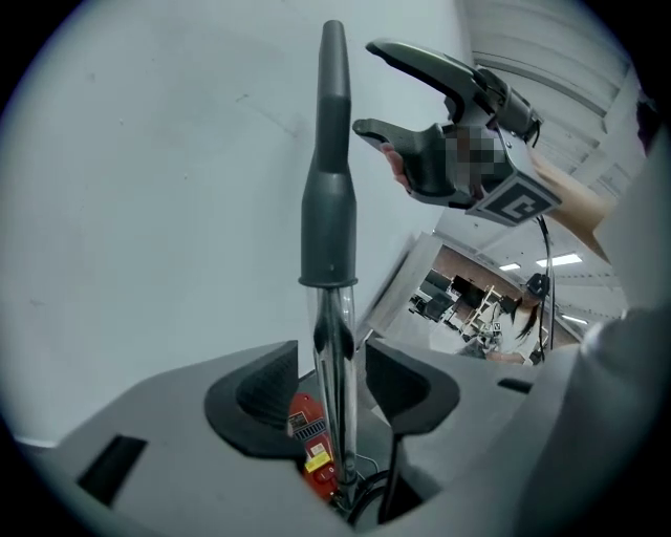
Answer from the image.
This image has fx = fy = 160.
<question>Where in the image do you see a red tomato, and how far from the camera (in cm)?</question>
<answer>No red tomato in view.</answer>
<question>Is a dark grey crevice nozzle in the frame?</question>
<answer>Yes.</answer>
